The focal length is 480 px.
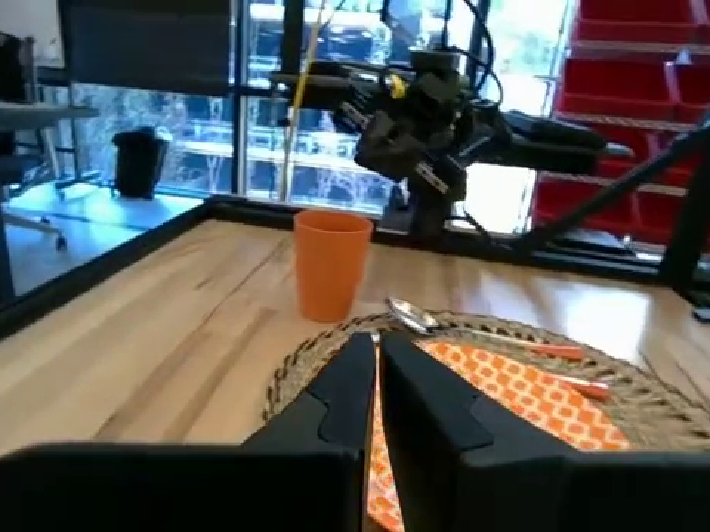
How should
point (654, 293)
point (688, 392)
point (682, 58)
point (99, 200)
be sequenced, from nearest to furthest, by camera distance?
point (688, 392) < point (654, 293) < point (682, 58) < point (99, 200)

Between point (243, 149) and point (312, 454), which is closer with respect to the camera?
point (312, 454)

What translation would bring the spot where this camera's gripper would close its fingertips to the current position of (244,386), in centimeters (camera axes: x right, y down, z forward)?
(-8.9, 7.1, 25.0)

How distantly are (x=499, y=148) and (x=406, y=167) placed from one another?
0.534 m

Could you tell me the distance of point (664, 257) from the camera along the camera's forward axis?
27.62 inches

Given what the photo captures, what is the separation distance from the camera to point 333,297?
1.536 ft

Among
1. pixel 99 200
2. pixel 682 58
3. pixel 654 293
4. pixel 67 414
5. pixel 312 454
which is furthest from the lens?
pixel 99 200

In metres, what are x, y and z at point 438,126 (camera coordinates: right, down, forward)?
(0.097, -0.164, 0.567)

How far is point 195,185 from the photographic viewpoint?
3266mm

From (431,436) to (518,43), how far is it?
10.134 feet

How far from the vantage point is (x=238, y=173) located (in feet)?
10.317

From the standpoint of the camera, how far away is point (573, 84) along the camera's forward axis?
2287 millimetres

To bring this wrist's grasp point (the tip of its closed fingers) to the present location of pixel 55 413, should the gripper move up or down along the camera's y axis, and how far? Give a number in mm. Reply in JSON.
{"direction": "down", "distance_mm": 76}

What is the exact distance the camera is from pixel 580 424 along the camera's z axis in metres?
0.328

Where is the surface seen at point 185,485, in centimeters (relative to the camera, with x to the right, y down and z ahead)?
(-1.2, 1.6, 3.3)

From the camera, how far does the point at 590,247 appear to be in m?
0.770

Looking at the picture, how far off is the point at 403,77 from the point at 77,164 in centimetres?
319.1

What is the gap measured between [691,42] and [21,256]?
3107 millimetres

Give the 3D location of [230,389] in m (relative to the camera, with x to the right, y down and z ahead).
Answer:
(-0.094, 0.092, 0.353)

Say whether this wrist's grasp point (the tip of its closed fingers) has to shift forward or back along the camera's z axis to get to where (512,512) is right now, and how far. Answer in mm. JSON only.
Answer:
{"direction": "back", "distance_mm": 65}

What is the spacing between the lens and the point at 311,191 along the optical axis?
3182 mm

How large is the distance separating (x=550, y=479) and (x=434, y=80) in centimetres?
56.4

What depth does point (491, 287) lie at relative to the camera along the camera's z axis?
61.9 cm

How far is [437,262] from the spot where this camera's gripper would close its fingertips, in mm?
586

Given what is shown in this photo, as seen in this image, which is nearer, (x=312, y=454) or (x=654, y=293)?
(x=312, y=454)

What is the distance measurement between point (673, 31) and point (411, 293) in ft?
7.548

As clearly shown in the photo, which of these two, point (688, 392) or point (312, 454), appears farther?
point (688, 392)
